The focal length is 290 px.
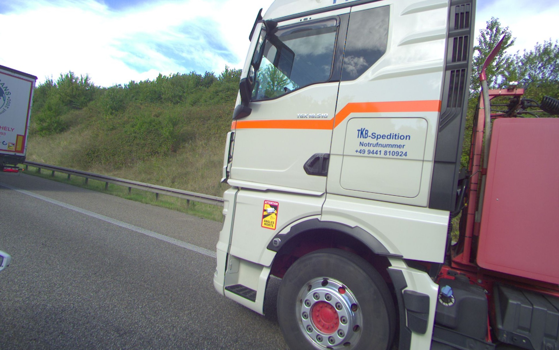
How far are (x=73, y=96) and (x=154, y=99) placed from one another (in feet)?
58.8

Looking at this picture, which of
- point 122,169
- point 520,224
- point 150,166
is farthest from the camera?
point 122,169

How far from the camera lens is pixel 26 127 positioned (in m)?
10.1

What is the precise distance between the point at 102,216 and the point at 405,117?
26.7ft

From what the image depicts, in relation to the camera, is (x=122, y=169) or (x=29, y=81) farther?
(x=122, y=169)

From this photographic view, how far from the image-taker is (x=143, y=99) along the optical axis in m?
40.2

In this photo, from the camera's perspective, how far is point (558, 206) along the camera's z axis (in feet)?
6.27

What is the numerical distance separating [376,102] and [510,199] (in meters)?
1.15

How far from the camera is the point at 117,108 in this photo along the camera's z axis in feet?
117

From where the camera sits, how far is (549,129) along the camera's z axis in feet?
6.42

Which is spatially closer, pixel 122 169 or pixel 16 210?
pixel 16 210

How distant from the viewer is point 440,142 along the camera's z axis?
2.01 m

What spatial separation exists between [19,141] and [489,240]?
43.9 feet

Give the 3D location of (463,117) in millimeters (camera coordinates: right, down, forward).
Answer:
(1240, -425, 1944)

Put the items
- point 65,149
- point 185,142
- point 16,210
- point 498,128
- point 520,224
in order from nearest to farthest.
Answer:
1. point 520,224
2. point 498,128
3. point 16,210
4. point 185,142
5. point 65,149

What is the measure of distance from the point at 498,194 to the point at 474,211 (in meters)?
0.33

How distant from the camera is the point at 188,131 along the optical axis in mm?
24641

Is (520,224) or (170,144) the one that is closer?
(520,224)

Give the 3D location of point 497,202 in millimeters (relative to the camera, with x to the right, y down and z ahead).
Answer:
(1570, 136, 2079)

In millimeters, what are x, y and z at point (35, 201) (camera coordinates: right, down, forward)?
(-7448, 539, 8711)

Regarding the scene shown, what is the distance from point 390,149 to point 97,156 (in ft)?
81.9

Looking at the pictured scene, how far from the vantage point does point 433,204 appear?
2.02 m

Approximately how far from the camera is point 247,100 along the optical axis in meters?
2.87
